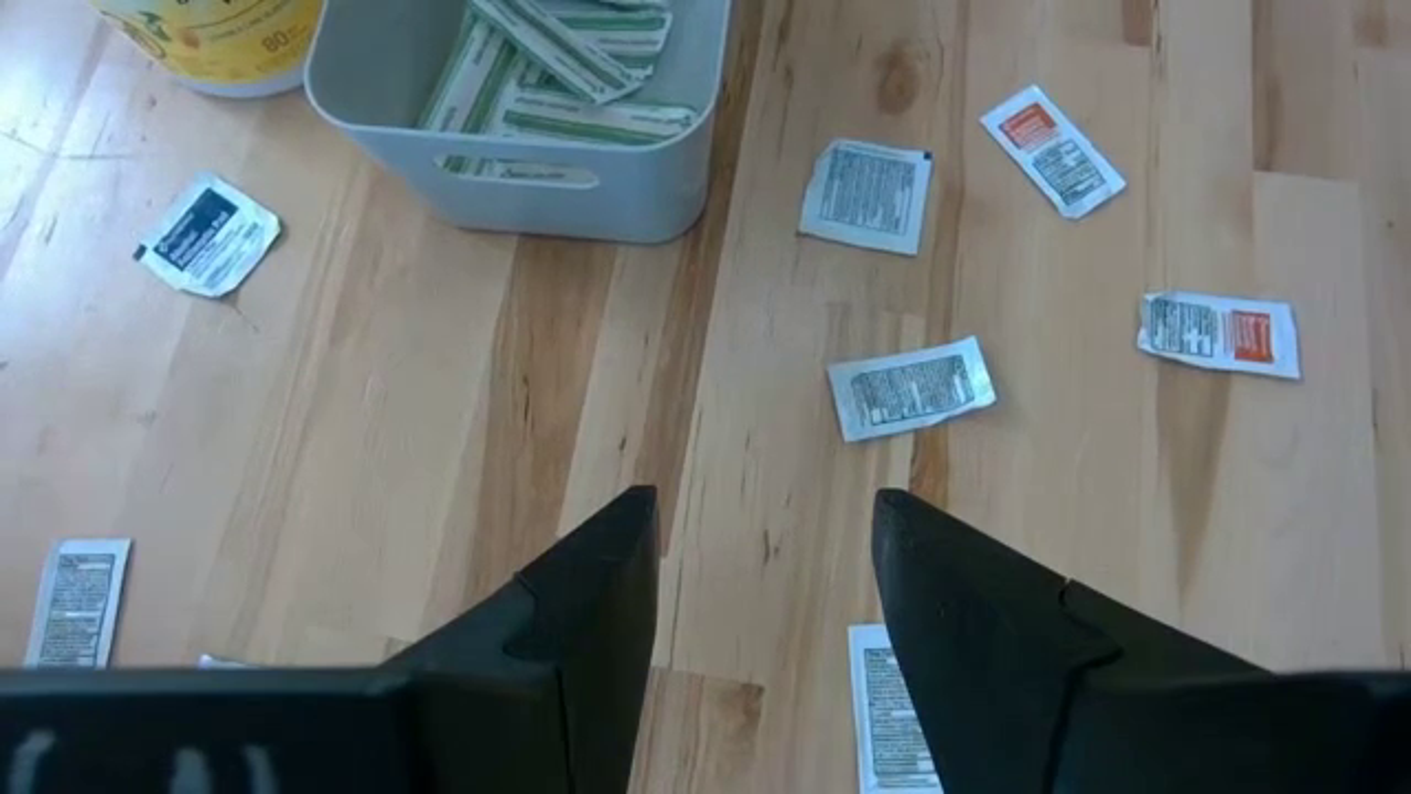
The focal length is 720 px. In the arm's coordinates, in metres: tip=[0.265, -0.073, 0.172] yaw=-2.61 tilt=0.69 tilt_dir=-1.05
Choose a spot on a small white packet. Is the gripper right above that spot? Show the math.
Small white packet: pixel (1030, 129)
Where the gripper would land: (735, 600)
Offset right in the image ≈ 0.131 m
Offset up in the image ≈ 0.198 m
Image right, in the arm's axes = (cos(yaw), sin(yaw)) = (cos(-2.61), sin(-2.61)) = (-0.862, -0.507)
Image up, in the arm's axes = (-sin(yaw), cos(yaw)) = (0.507, -0.862)
Move = offset right × image right + offset up × image up = 0.131 × (-0.862, -0.507) + 0.198 × (0.507, -0.862) = (-0.013, -0.237) m
Goal = tip + move = (0.265, -0.073) + (-0.013, -0.237) = (0.252, -0.310) m
Distance to move = √((-0.013)² + (-0.237)²) = 0.237 m
Lined up (within 0.02 m)? 0.237 ≥ 0.02, so no
